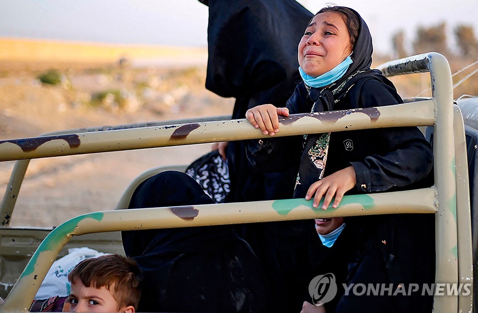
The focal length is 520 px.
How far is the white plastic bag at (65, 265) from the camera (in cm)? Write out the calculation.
Edges: (34, 298), (110, 253)
True size ≈ 39.6 cm
Size in pixels = √((110 - 34)² + (298 - 253)²) = 88 px
Distance = focal length · true size / size in pixels = 520 · 39.6 / 88 = 234.0 cm
